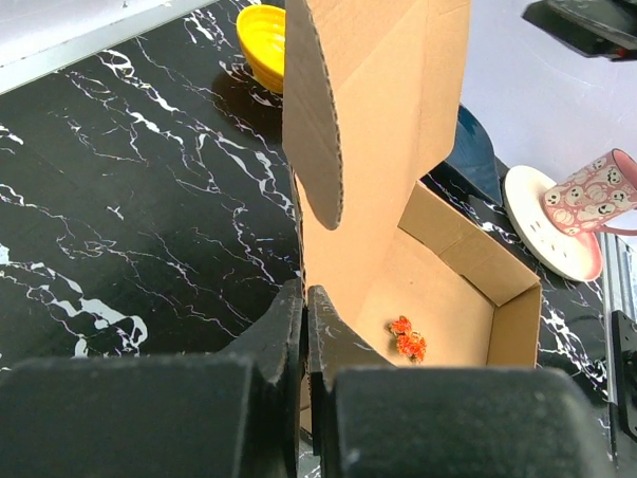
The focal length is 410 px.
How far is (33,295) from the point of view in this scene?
269mm

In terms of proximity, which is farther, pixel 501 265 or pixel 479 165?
pixel 479 165

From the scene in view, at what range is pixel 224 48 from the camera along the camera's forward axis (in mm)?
487

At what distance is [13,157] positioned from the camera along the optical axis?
0.306 meters

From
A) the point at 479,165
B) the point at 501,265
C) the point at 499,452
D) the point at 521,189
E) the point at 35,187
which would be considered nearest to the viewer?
the point at 499,452

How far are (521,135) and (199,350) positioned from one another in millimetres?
661

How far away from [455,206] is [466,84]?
0.269m

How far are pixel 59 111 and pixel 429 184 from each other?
0.425m

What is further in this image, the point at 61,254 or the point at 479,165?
the point at 479,165

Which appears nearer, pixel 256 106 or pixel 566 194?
pixel 256 106

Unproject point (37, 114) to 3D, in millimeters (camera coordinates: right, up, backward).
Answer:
(-230, 102, -332)

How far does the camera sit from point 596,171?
1.943ft

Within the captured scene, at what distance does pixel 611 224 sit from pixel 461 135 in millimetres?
381

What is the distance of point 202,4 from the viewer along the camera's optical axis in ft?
1.676

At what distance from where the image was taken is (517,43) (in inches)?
24.97

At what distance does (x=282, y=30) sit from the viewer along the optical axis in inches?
19.46

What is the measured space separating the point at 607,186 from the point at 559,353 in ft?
0.819

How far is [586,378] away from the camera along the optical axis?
0.518 m

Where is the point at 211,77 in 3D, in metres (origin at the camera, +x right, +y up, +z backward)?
(-0.118, 0.178, -0.452)

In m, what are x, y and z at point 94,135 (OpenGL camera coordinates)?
(-0.192, 0.088, -0.348)

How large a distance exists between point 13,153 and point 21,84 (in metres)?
0.074

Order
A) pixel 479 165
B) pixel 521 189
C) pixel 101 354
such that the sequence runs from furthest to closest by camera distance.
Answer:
pixel 521 189 > pixel 479 165 > pixel 101 354

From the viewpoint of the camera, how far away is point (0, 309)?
25.6 centimetres
